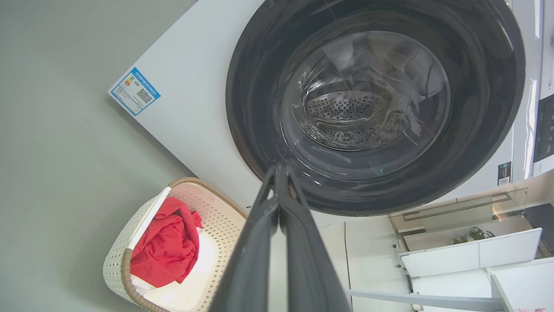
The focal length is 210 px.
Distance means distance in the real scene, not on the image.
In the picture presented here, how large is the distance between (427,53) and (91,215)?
63.6cm

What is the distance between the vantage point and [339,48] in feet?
1.06

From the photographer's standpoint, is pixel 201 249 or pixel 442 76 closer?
pixel 442 76

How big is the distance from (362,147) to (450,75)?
20.2cm

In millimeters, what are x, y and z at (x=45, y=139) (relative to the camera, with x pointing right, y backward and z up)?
(-425, -364, 49)

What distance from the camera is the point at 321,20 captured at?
0.29m

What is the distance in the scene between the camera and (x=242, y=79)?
0.36 metres

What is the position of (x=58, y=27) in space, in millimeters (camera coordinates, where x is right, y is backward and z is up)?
(-486, -431, 307)

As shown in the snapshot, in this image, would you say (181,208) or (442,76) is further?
(181,208)

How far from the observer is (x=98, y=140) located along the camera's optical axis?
443 mm

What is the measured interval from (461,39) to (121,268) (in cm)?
56.8

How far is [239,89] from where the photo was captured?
0.37 meters

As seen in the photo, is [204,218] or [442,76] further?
[204,218]

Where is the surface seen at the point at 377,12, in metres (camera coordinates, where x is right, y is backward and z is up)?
(0.134, -0.273, 0.204)

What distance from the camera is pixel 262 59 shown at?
334mm

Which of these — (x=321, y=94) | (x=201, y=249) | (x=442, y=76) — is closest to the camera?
(x=442, y=76)

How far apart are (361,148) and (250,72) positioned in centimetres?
28.8

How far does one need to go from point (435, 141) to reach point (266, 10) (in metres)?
0.37

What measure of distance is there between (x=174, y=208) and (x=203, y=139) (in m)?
0.16

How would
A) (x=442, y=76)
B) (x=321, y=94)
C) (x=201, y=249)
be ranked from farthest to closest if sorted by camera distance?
(x=201, y=249)
(x=321, y=94)
(x=442, y=76)

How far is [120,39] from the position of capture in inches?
21.88

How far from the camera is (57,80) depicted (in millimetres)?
408

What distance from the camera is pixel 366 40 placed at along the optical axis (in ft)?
1.01
